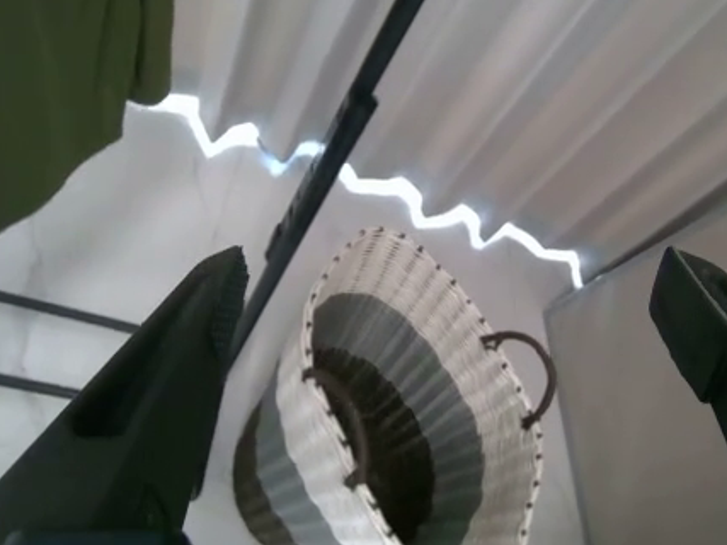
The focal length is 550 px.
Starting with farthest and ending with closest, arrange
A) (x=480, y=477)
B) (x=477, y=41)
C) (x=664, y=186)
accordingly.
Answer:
(x=664, y=186), (x=477, y=41), (x=480, y=477)

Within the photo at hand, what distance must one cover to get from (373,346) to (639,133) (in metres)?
0.82

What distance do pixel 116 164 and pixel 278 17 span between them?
18.39 inches

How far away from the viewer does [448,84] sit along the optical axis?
1.23m

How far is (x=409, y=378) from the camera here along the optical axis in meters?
1.00

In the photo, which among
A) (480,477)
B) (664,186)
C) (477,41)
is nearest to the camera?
(480,477)

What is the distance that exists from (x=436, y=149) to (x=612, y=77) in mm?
442

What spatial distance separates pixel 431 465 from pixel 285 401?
395mm

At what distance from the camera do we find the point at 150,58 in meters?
0.71

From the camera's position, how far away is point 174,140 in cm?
132.5

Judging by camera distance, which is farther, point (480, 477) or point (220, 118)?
point (220, 118)

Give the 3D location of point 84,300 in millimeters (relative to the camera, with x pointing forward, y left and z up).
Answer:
(1064, 515, -52)

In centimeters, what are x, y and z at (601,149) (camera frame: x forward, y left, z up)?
(131.0, -58.5, 30.4)

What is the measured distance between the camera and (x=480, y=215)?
5.099ft

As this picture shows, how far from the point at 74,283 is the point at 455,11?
90.3cm

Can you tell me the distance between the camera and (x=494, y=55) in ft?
3.80

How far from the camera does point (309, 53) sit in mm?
1191

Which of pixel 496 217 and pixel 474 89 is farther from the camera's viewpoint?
pixel 496 217

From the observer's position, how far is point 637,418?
120.5 centimetres

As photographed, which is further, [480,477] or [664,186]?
[664,186]

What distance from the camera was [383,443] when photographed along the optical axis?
41.90 inches

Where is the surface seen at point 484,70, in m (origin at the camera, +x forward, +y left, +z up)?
(1.189, -0.265, 0.441)

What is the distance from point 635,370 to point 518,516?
0.70 m
